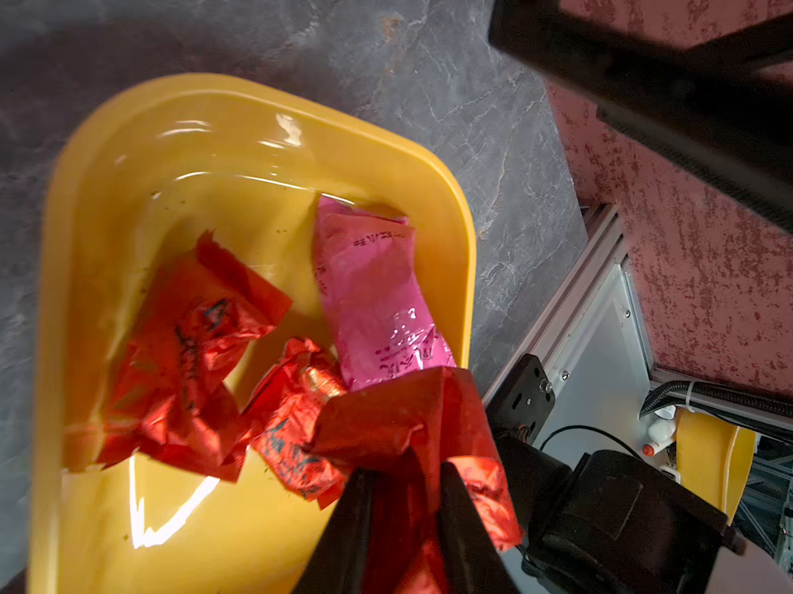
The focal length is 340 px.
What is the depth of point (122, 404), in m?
0.13
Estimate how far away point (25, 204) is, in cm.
13.1
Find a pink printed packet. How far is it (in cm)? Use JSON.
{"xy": [389, 340], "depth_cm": 16.5}
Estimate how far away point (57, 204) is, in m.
0.09
